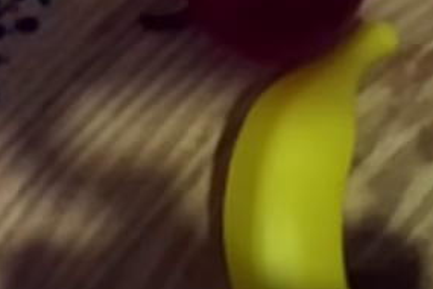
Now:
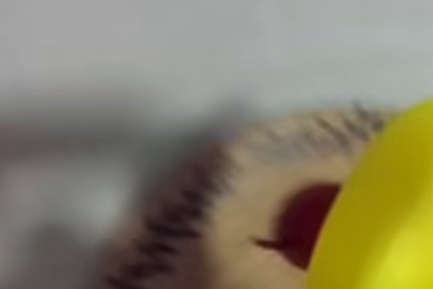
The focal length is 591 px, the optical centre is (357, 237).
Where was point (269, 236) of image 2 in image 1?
[162, 7]
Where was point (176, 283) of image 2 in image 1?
[6, 118]
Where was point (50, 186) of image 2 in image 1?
out of view
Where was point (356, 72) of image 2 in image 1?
out of view
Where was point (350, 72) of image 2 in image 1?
out of view
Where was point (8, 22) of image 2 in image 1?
out of view
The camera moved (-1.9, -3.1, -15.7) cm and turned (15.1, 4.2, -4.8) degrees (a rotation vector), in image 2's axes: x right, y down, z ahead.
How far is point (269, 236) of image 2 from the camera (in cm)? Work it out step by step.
Match in image 1: (162, 7)
Lens distortion: too large to triangulate
Depth by eye ~ 32.5 cm
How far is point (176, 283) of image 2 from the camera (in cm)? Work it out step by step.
Match in image 1: (6, 118)
Lens distortion: too large to triangulate
Depth by eye ~ 30.8 cm
